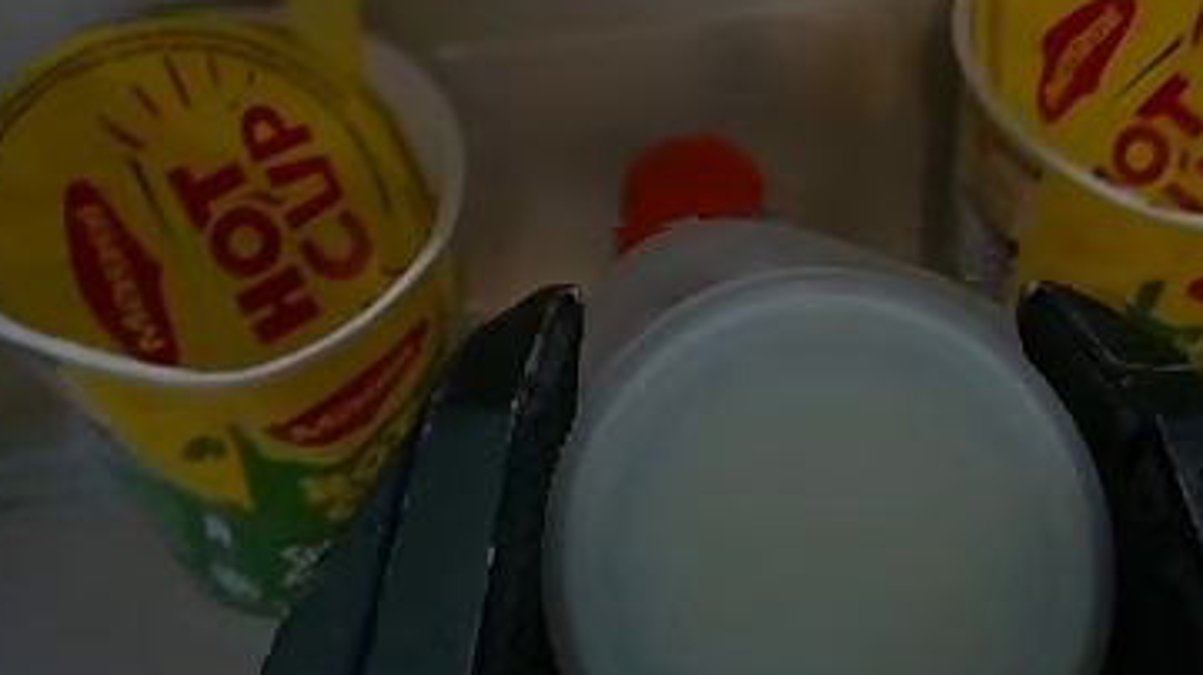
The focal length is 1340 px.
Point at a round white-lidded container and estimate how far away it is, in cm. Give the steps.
Location: (827, 576)
Endpoints: (557, 487), (1105, 624)
Size in pixels = sqrt((1105 - 557)**2 + (624 - 487)**2) = 565 px
Physical size ~ 3.6 cm
Depth = focal length * physical size / size in pixels = 1340 * 3.6 / 565 = 8.5 cm
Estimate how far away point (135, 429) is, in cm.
23.3
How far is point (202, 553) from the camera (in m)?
0.266
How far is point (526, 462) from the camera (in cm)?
8.7
